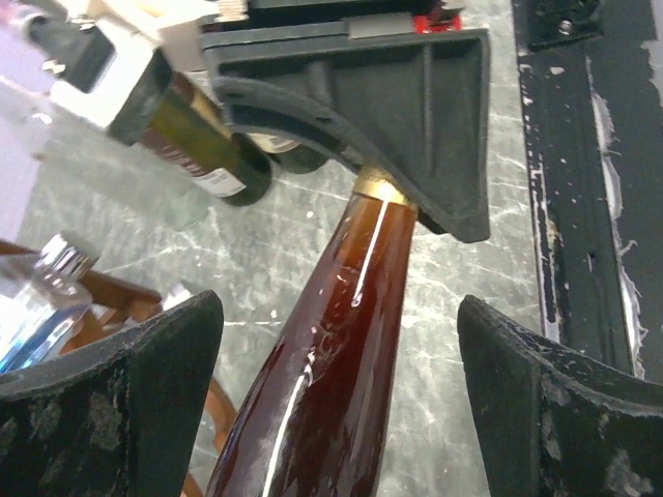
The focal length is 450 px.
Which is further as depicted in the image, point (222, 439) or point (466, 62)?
point (222, 439)

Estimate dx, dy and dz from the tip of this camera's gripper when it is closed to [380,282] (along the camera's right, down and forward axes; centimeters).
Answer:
(1.6, -0.5, 2.3)

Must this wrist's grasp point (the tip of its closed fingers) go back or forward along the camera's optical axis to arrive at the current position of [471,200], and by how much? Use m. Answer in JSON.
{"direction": "forward", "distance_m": 0.032}

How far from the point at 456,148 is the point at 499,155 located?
27.5cm

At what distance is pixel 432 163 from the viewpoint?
0.578 feet

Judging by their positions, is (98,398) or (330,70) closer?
(98,398)

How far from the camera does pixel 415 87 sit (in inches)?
6.74

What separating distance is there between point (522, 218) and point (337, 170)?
0.201 m

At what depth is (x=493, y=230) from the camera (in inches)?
15.83

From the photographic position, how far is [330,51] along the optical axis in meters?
0.151

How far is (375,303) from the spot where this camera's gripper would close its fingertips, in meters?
0.025

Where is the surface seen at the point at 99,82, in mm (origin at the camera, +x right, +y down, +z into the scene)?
(-85, -61, 168)

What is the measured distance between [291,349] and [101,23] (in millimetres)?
137

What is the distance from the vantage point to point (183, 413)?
119mm

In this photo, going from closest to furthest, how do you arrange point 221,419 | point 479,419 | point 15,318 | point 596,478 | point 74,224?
point 596,478 → point 479,419 → point 15,318 → point 221,419 → point 74,224

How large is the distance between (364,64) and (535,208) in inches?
11.28

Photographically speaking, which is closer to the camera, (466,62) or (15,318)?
(466,62)

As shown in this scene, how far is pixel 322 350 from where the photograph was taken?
0.162 meters

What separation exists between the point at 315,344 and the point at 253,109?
0.344 feet

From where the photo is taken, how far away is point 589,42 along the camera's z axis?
0.418 meters

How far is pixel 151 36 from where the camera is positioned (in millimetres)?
169

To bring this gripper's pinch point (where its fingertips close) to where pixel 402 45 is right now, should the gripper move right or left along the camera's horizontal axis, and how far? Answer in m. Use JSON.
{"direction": "right", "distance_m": 0.023}

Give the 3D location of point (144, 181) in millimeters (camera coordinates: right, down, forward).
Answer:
(-201, -72, 495)

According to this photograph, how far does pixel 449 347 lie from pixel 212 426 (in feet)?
0.809

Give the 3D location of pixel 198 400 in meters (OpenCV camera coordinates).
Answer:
(-0.038, 0.043, 0.129)

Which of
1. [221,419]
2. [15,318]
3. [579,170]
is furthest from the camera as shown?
[221,419]

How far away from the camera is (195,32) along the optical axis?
163mm
